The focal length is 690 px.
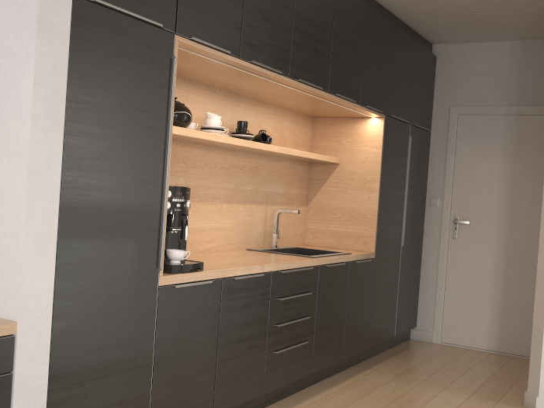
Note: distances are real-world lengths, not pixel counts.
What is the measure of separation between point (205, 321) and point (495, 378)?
2.76 m

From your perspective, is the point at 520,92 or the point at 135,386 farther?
the point at 520,92

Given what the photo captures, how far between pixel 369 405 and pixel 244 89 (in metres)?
2.08

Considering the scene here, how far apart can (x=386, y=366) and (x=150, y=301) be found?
2787 mm

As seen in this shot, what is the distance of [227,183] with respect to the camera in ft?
14.7

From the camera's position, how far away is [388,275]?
555 cm

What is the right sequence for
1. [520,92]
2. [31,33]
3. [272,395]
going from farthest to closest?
[520,92] → [272,395] → [31,33]

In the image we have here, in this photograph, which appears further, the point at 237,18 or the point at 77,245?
the point at 237,18

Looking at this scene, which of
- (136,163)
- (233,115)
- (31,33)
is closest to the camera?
(31,33)

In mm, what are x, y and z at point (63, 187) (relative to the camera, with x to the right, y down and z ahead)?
(-748, -60, 2452)

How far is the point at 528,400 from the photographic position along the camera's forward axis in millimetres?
4380

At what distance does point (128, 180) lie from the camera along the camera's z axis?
2753 millimetres

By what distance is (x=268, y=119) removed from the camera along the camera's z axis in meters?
4.88

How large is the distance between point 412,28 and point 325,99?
1735 millimetres

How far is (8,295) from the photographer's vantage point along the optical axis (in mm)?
2337

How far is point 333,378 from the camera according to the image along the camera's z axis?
187 inches

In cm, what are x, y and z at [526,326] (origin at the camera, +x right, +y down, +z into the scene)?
(215, 103, 586)

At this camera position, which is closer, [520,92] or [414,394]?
[414,394]

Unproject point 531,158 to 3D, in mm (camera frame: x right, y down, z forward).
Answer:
(2199, -384, 5871)

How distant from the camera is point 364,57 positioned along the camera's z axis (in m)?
4.80

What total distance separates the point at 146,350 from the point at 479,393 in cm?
266

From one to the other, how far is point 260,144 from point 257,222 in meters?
0.74

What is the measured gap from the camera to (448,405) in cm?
431
